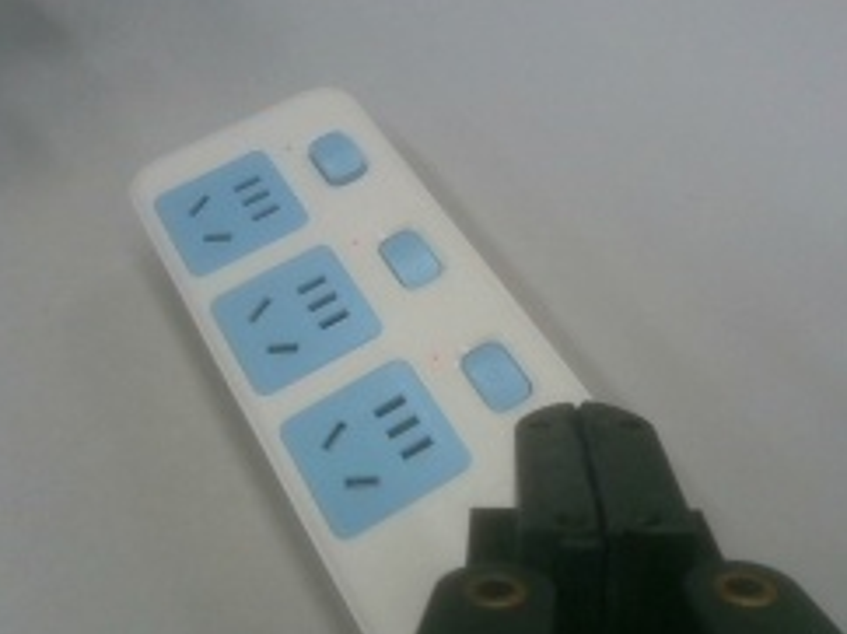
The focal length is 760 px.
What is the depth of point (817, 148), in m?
0.247
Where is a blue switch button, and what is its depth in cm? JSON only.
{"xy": [491, 369], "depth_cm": 18.1}
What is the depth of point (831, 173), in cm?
24.2
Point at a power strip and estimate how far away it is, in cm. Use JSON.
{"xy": [383, 355], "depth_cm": 18.4}
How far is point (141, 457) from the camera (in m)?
0.206
